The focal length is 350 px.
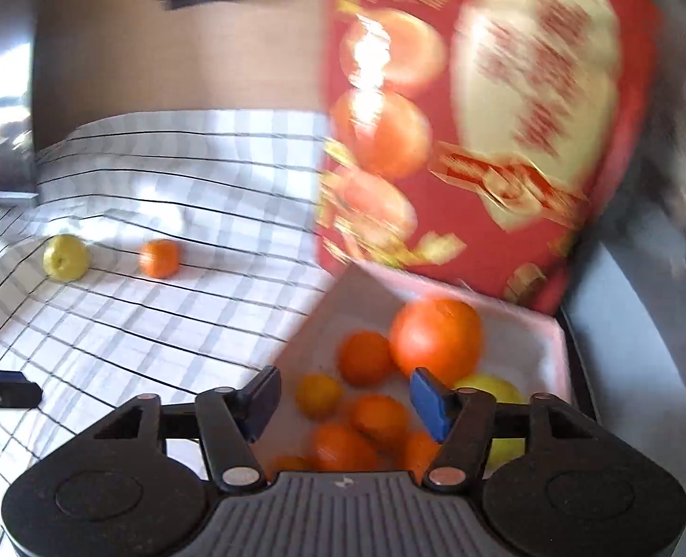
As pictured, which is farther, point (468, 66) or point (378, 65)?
point (378, 65)

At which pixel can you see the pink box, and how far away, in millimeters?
[553,345], 239 millimeters

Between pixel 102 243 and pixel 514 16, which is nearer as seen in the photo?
pixel 514 16

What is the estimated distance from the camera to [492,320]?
0.27 metres

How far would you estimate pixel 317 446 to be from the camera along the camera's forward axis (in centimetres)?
18.9

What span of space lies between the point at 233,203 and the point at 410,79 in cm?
24.0

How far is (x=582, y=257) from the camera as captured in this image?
28.2 centimetres

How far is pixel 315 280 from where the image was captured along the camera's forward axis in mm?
374

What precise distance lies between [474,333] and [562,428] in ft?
0.52

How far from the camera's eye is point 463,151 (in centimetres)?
23.1

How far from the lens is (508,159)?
8.64 inches

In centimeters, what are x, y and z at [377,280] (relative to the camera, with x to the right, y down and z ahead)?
(2.9, 0.2, 29.0)

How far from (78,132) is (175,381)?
0.42m

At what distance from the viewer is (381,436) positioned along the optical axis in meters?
0.20

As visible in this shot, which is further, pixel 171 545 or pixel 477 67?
pixel 477 67

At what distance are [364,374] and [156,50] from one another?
445mm

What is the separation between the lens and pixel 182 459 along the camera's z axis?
0.671 ft

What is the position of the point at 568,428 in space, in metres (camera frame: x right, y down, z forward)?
(0.056, 0.036, 0.068)
